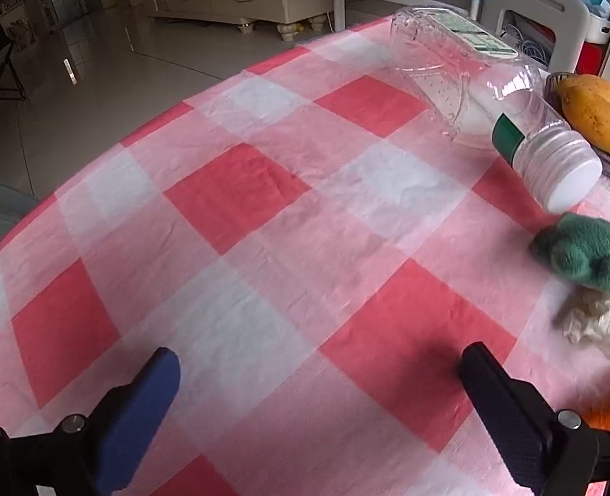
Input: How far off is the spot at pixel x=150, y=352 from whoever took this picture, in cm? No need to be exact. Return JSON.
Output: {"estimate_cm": 12}
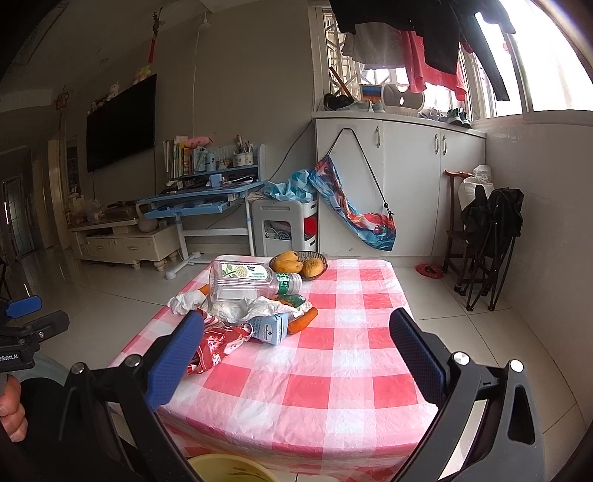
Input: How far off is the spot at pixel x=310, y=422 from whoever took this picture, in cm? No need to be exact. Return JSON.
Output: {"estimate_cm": 21}
